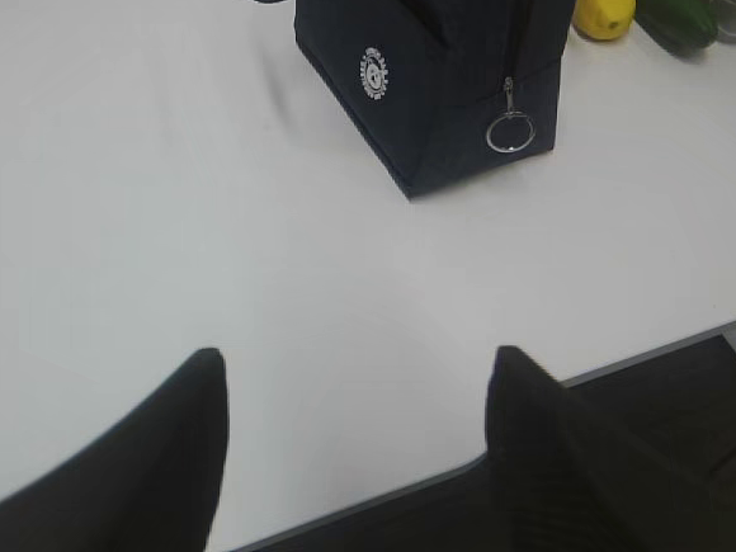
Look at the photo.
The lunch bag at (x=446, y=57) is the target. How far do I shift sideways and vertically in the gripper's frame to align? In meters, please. 0.052m to the right / 0.036m up
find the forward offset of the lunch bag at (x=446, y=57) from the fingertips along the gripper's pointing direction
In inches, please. 10.0in
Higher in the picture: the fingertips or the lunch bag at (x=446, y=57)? the lunch bag at (x=446, y=57)
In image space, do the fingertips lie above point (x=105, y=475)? yes
